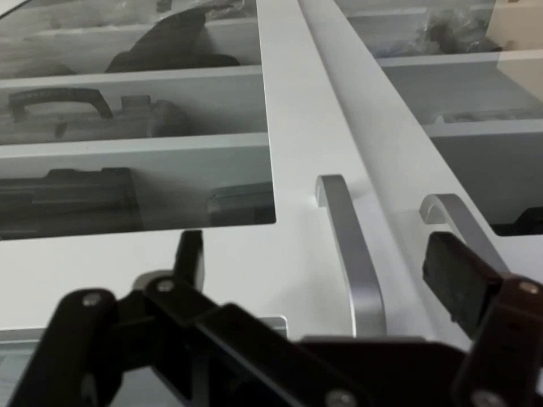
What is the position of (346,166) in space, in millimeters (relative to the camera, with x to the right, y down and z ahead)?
(46, -23, 265)

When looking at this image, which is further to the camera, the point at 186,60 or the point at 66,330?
the point at 186,60

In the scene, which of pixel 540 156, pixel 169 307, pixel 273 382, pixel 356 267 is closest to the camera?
pixel 273 382

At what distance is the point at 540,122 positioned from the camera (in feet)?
1.552

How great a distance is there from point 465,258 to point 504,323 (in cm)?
4.5

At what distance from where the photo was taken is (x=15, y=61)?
712 millimetres

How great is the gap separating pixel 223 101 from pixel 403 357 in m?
0.566

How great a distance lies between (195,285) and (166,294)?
18mm

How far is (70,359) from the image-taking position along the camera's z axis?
0.083m

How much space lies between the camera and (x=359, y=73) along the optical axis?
0.429m

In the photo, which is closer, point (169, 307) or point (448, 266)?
point (169, 307)

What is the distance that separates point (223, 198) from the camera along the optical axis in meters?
0.469

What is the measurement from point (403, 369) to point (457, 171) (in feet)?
1.424

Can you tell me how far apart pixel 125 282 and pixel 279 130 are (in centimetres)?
16.0

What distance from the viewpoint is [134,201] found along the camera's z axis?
469 millimetres

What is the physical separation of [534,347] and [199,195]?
41.4 cm

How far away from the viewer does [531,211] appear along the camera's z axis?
0.513 meters

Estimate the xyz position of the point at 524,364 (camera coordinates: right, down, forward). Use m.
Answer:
(0.048, 0.031, 0.084)

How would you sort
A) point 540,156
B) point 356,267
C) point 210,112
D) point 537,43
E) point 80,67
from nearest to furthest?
point 356,267 < point 540,156 < point 210,112 < point 80,67 < point 537,43

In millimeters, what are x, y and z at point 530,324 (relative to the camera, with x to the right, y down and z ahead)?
(58, 27, 98)

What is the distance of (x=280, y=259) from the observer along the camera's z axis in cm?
20.1

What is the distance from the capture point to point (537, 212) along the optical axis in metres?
0.510

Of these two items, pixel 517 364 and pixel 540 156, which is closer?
pixel 517 364
